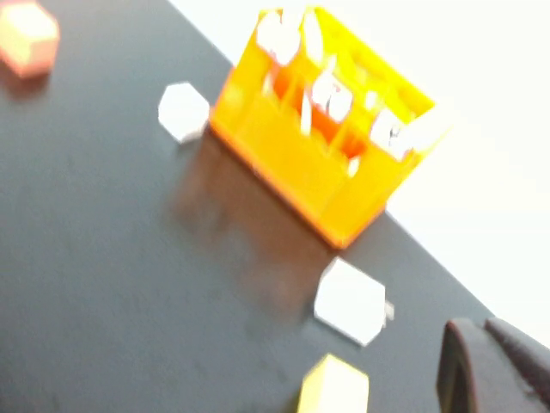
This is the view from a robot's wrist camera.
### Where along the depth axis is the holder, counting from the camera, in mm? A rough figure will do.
Approximately 531 millimetres.

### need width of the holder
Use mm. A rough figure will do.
About 202 millimetres.

